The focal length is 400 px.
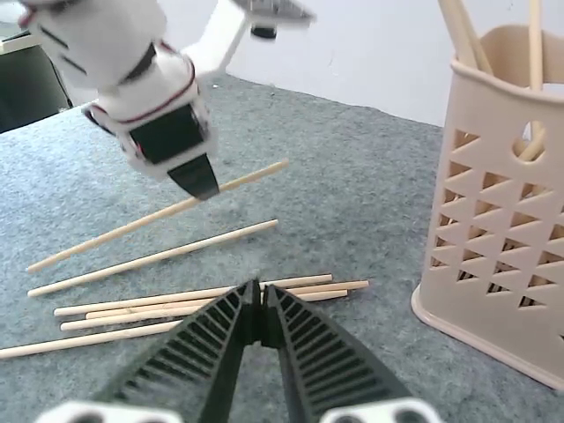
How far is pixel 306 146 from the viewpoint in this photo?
1.373 ft

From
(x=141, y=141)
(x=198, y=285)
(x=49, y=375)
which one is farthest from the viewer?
(x=198, y=285)

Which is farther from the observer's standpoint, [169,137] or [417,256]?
[417,256]

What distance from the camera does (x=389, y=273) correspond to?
10.90 inches

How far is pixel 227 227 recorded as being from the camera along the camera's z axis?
32.8cm

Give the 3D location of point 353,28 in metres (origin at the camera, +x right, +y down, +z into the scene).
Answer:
(0.080, -0.231, 0.502)

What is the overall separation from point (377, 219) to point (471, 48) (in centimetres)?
17.8

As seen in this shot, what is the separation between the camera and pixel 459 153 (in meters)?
0.176

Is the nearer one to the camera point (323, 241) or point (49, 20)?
point (49, 20)

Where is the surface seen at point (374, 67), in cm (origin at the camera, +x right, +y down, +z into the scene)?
(10.8, -18.5, 51.1)

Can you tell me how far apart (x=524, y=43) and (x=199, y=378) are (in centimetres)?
21.6

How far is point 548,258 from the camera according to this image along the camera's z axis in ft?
0.579

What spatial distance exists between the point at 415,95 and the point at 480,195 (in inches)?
13.71

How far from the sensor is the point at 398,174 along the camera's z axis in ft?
1.208

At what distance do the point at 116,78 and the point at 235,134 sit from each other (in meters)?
0.277

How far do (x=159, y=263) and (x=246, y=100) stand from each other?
29.2cm

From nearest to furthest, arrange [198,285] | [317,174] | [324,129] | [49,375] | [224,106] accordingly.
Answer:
1. [49,375]
2. [198,285]
3. [317,174]
4. [324,129]
5. [224,106]

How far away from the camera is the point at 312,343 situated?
0.321 feet

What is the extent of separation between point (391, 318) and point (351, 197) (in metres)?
0.126

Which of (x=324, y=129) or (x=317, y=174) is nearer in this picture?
(x=317, y=174)

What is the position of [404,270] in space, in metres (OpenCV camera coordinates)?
(0.079, 0.041, 0.278)

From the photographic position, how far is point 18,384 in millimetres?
233

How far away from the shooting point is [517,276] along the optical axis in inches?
7.49
